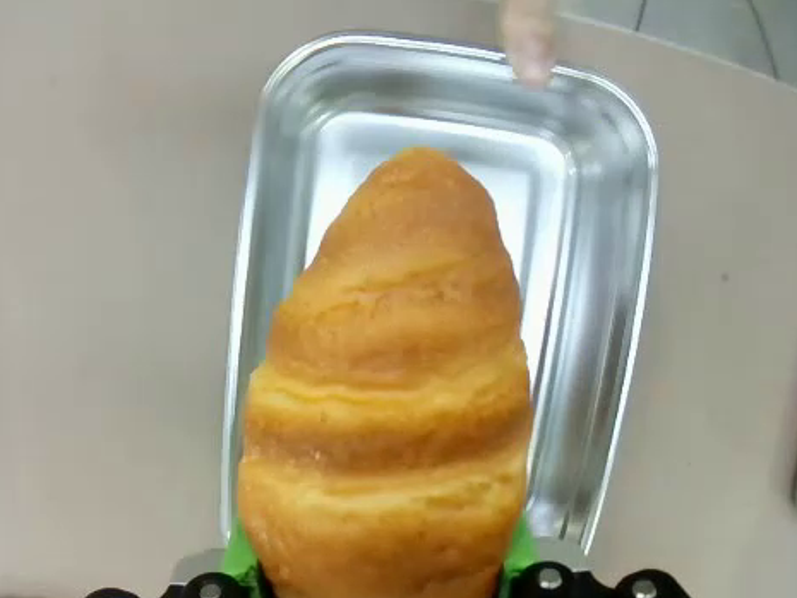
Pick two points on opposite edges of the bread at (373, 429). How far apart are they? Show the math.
Real size: about 5.2 cm
Endpoints: (246, 417), (526, 445)
Size in pixels = sqrt((526 - 246)^2 + (445 - 417)^2) = 281 px
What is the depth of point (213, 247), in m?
0.235
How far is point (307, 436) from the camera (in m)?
0.105
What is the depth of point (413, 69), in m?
0.184
